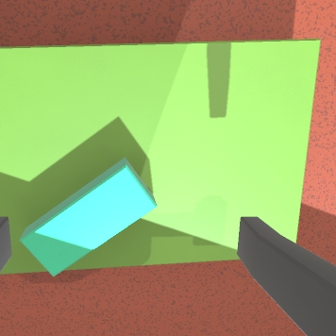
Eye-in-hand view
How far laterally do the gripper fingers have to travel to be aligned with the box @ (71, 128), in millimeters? left 26
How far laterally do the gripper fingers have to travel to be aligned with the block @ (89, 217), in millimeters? left 18
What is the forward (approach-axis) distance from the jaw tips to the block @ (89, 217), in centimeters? 2.3
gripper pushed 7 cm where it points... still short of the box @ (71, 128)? no
